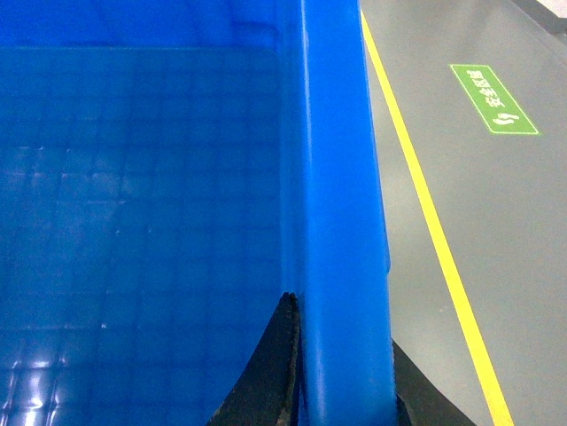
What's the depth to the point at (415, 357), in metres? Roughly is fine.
The camera is 1.12 metres from the point at (415, 357).
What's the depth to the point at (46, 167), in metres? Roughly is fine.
The camera is 0.24 metres from the point at (46, 167).
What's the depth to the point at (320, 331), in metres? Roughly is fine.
The camera is 0.07 metres from the point at (320, 331).
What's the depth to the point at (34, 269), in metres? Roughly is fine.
The camera is 0.22 metres from the point at (34, 269).
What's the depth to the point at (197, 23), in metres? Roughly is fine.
The camera is 0.26 metres from the point at (197, 23).
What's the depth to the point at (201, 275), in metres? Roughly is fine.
The camera is 0.23 metres from the point at (201, 275).
